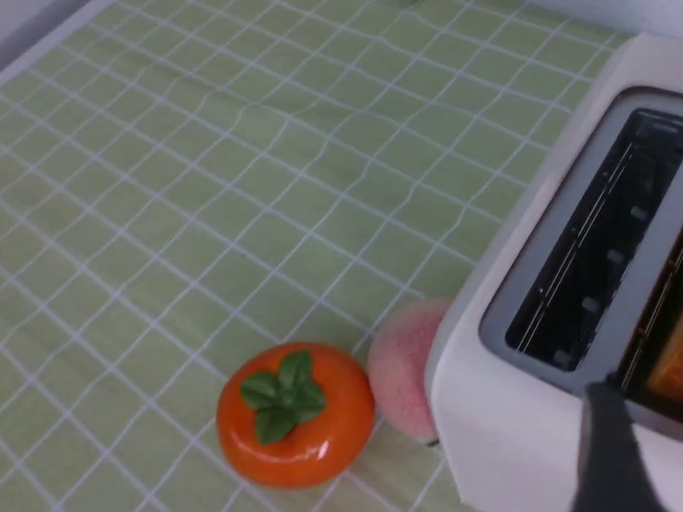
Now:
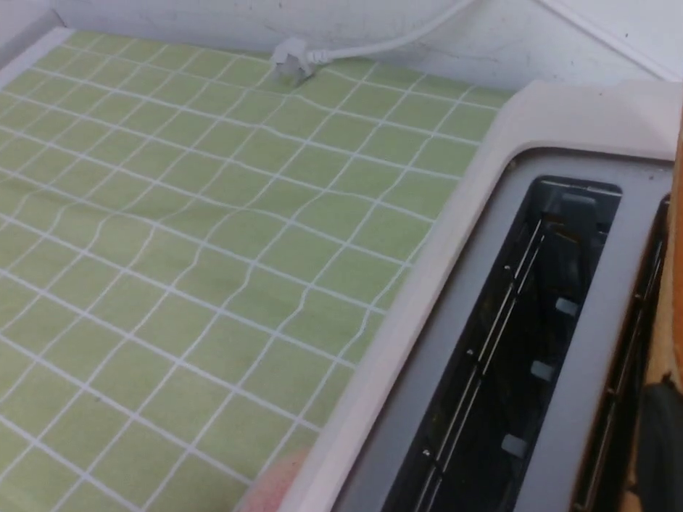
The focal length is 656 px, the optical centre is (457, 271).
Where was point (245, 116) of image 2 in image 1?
[363, 27]
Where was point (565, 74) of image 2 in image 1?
[658, 16]
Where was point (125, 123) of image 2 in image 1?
[256, 23]
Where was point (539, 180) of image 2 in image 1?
[637, 111]
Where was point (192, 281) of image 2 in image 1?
[320, 168]
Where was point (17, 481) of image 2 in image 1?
[182, 310]
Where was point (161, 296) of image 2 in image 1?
[293, 179]
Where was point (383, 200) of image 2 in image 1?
[483, 116]
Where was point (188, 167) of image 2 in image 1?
[314, 70]
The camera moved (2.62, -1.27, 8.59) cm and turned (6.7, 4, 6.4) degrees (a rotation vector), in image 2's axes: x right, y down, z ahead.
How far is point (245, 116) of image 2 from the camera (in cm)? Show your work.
In image 1: (363, 27)
Lens distortion: small
With the camera's turn undone = (363, 27) rotated by (-6.7, -4, -6.4) degrees = (298, 122)
Parallax in x = 298 - 245 = 53 px
Pixels from centre = 298 - 457 = -159 px
Depth = (focal length * move right - pixels from centre * move ahead) / parallax = (656 * 2.62 - (-159) * 8.59) / 53 = (1718.72 - (-1365.81)) / 53 = 3084.53 / 53 = 58.2 cm
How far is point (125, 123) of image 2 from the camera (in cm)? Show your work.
In image 1: (256, 23)
Lens distortion: small
With the camera's turn undone = (256, 23) rotated by (-6.7, -4, -6.4) degrees = (191, 128)
Parallax in x = 191 - 125 = 66 px
Pixels from centre = 191 - 457 = -266 px
Depth = (focal length * move right - pixels from centre * move ahead) / parallax = (656 * 2.62 - (-266) * 8.59) / 66 = (1718.72 - (-2284.94)) / 66 = 4003.66 / 66 = 60.7 cm
